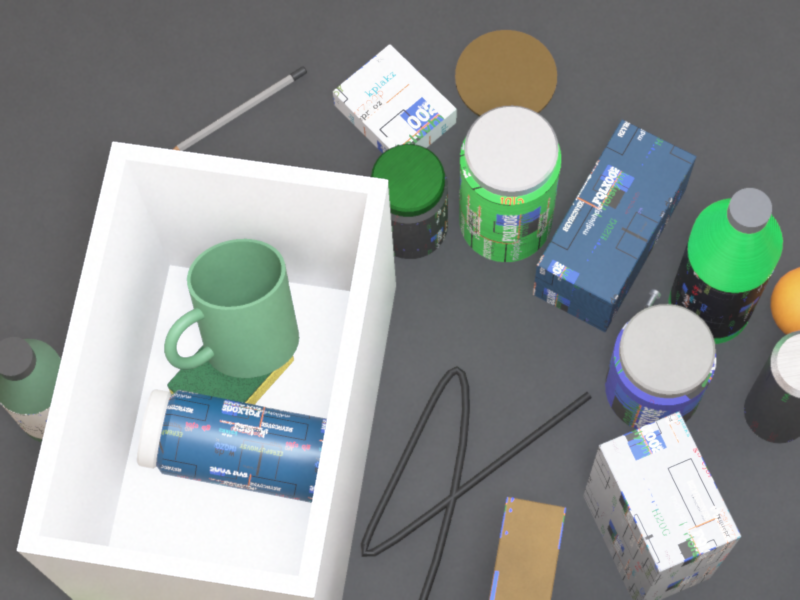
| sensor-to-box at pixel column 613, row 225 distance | 1.4 m |
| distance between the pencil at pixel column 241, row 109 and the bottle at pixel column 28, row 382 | 0.3 m |
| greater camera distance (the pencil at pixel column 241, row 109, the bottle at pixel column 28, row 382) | the pencil |
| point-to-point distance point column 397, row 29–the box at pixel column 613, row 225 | 0.3 m |
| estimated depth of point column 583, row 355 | 1.4 m |
